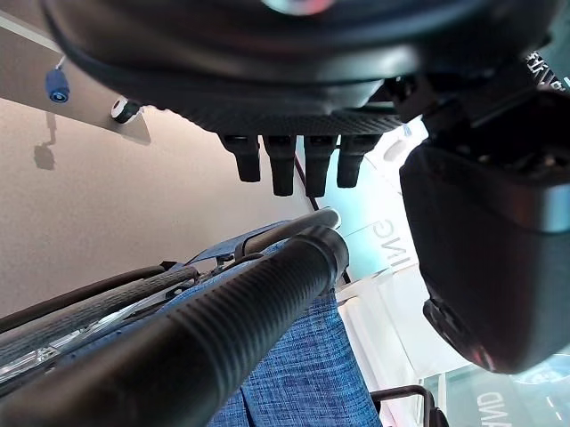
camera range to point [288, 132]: 81 mm
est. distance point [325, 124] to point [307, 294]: 56 mm
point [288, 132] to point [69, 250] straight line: 806 mm
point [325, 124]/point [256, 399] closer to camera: point [325, 124]
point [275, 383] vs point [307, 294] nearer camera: point [307, 294]
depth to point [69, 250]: 659 mm
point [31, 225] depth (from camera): 618 mm
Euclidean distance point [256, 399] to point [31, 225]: 736 mm
